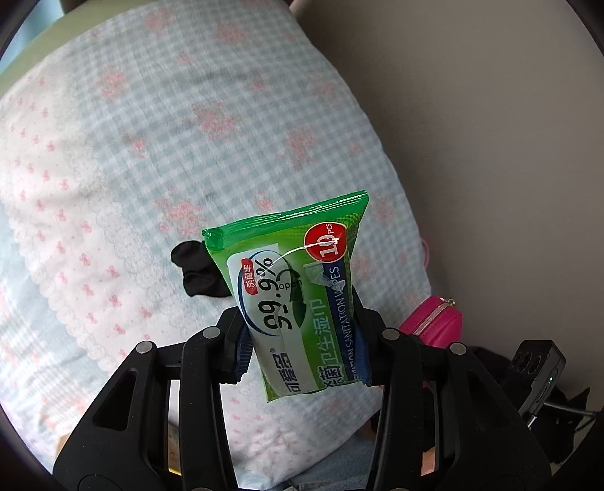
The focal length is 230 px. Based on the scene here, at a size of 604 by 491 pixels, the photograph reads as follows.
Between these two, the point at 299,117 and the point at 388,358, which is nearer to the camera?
the point at 388,358

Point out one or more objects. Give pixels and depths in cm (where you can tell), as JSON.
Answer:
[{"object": "checked blue-and-pink pillow", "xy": [188, 132], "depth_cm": 22.5}, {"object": "pouch", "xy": [435, 321], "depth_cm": 17.2}, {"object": "plain wall", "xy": [491, 113]}]

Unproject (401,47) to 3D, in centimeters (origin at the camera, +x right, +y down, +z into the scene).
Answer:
(19.7, -36.9, 32.3)

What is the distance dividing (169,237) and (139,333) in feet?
0.426

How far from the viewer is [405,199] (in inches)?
14.55

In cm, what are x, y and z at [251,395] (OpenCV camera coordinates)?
(-7.7, 24.6, 28.0)

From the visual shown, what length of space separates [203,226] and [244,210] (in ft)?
0.169

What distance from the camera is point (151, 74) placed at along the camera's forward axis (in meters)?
0.189

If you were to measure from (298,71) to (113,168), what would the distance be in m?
0.273

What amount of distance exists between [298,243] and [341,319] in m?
0.036

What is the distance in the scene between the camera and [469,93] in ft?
0.940

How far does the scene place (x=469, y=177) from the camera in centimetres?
39.3

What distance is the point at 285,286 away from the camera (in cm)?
8.7

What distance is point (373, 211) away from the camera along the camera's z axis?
350mm

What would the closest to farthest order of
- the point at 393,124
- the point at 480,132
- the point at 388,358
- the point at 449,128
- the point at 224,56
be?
the point at 388,358, the point at 224,56, the point at 480,132, the point at 449,128, the point at 393,124

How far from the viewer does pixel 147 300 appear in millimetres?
217

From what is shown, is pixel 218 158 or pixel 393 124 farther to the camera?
pixel 393 124

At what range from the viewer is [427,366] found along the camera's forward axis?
65mm
